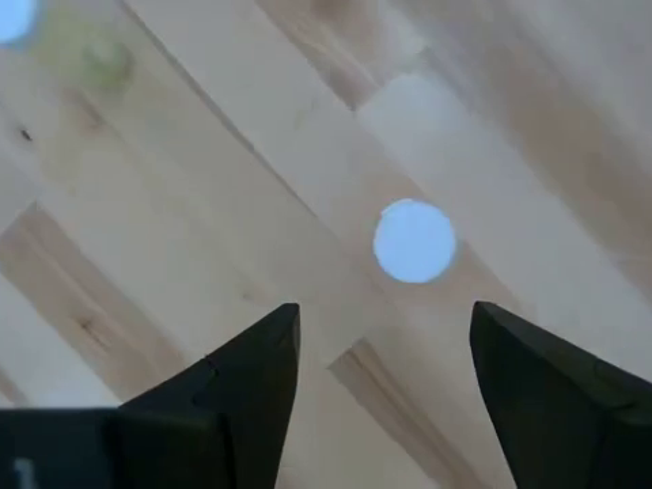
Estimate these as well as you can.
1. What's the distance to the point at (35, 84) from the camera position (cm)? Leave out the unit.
21.4
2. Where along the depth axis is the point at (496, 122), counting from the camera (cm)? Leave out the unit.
19.5
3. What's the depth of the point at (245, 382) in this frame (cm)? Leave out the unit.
6.7
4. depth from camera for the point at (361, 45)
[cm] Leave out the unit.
19.8
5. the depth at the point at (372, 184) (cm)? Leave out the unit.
20.3
